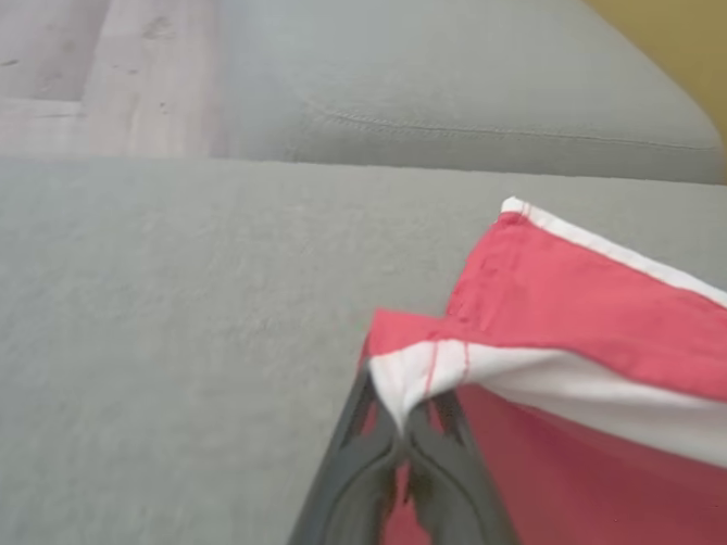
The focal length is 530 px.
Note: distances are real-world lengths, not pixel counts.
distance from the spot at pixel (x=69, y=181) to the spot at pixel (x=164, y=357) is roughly 0.146 m
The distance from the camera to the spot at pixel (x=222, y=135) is 1.056 m.
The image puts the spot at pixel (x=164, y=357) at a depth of 0.218 m.
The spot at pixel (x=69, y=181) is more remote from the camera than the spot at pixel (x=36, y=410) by 0.113 m.
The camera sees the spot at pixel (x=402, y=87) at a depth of 0.521 m.
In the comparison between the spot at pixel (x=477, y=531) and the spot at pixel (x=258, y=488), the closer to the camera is the spot at pixel (x=477, y=531).
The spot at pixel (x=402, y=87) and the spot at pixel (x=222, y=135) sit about 0.620 m from each other.
